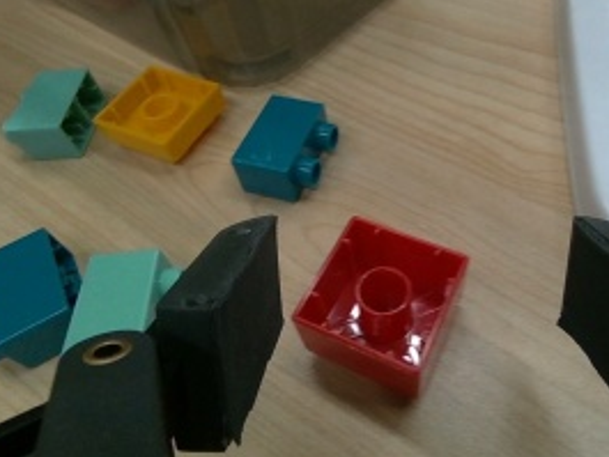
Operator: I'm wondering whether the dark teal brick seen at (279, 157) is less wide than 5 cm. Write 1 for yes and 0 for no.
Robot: 1
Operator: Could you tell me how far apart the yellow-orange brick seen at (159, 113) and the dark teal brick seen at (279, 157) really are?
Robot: approximately 5.9 cm
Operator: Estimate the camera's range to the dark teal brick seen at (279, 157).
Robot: approximately 15.2 cm
